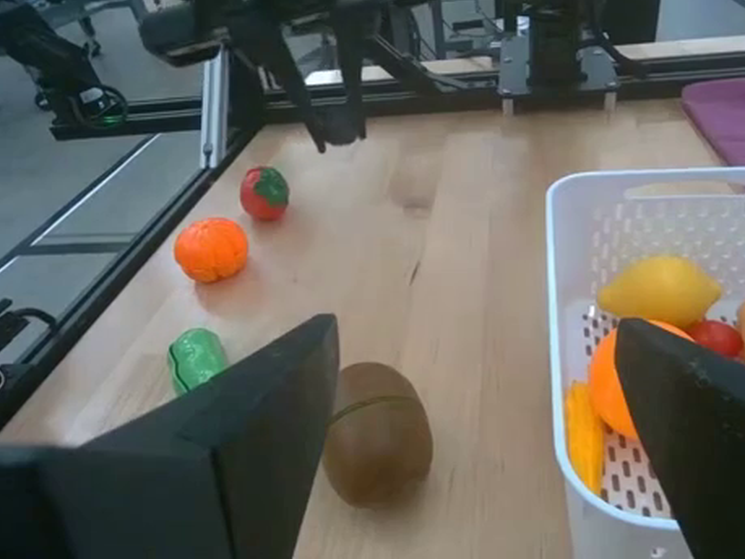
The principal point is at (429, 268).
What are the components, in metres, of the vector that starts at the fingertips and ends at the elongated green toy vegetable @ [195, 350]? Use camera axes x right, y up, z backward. -0.142, -0.031, -0.191
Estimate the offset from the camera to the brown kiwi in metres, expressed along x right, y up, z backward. -0.020, -0.073, -0.227
